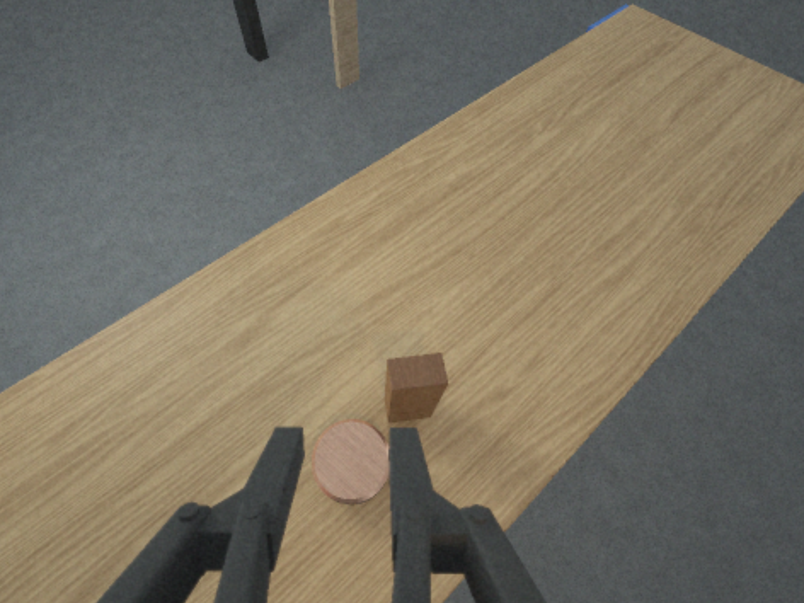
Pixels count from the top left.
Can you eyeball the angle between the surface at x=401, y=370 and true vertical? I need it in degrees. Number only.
90
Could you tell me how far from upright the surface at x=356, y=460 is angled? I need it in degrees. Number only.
90
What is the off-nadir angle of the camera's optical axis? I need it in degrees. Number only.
28
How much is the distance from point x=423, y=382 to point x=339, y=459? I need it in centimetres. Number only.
14
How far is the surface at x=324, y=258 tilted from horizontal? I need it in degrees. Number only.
0
